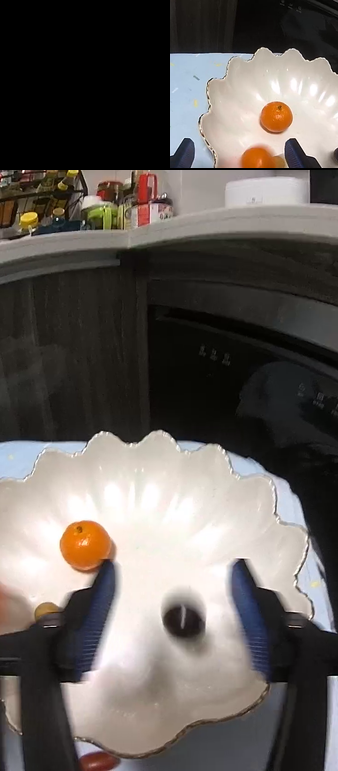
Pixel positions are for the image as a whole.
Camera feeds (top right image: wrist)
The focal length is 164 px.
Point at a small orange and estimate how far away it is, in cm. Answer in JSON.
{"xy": [275, 116], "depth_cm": 21.9}
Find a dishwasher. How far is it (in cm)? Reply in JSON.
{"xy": [322, 5], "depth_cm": 32.7}
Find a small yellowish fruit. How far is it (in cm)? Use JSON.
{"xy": [278, 162], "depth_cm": 18.9}
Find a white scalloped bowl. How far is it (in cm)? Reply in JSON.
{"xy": [311, 87], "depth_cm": 28.4}
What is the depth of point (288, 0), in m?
0.382
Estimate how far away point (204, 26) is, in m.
0.529
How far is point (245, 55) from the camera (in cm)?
36.8
